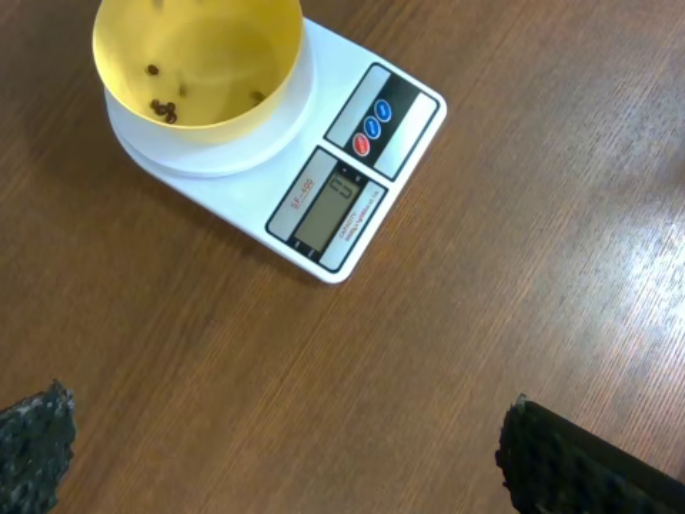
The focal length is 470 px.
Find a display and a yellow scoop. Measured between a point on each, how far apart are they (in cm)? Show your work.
Display: pixel (340, 192), depth ~ 30.5 cm
Yellow scoop: pixel (194, 54), depth ~ 30.4 cm
Difference in the image plane ~ 13.2 cm
Depth difference = 30.5 - 30.4 = 0.1 cm
Straight-line distance = sqrt(difference in the image plane**2 + depth difference**2) = sqrt(13.2**2 + 0.1**2) = 13.2 cm
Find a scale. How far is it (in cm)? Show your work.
Position in the image: (301, 183)
Edge pixels: (211, 211), (323, 28)
Size in pixels = sqrt((323 - 211)**2 + (211 - 28)**2) = 215 px
Real size ~ 15.2 cm
Depth = focal length * real size / size in pixels = 470 * 15.2 / 215 = 33.2 cm
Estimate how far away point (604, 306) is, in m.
0.301
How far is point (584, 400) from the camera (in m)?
0.290
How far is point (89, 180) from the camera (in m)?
0.335
